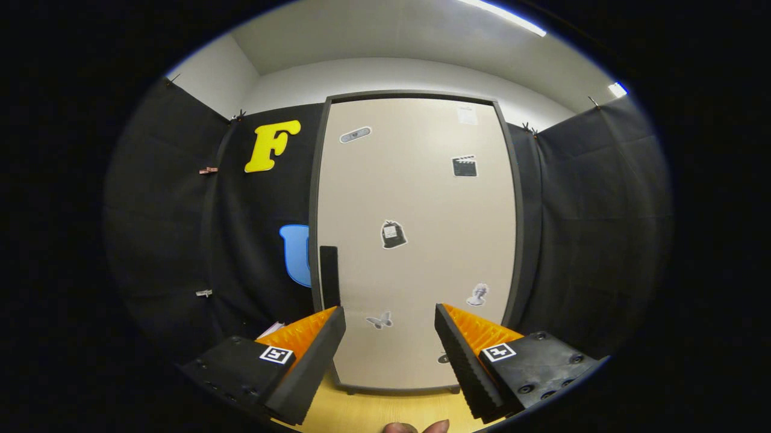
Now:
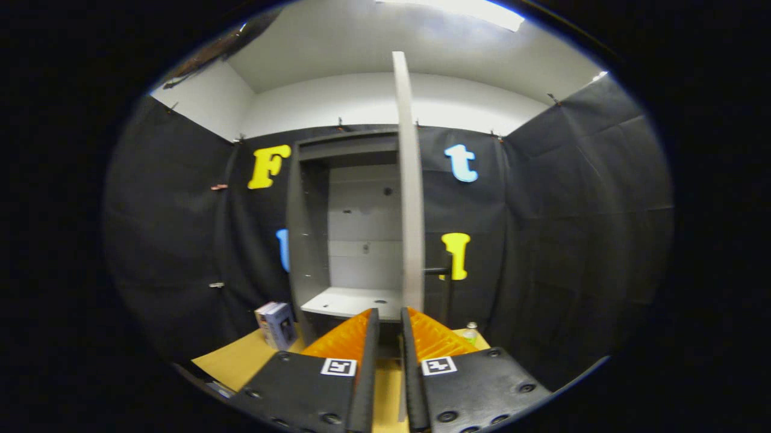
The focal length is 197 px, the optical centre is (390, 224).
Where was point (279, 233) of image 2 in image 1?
[284, 229]
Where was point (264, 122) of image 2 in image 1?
[267, 100]
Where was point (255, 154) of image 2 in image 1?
[256, 131]
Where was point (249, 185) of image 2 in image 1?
[246, 168]
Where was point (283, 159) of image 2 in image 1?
[291, 136]
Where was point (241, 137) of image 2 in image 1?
[240, 114]
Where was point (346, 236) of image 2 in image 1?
hidden
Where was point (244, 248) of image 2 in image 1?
[236, 243]
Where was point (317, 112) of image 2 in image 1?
[330, 90]
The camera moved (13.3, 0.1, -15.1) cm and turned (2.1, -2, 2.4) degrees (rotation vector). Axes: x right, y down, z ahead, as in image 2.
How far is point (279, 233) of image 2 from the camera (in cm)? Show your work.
Same point in image 1: (284, 229)
Lens distortion: too large to triangulate
Estimated depth: about 94.7 cm
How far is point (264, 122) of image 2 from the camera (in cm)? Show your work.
Same point in image 1: (267, 100)
Lens distortion: too large to triangulate
Estimated depth: about 105.6 cm
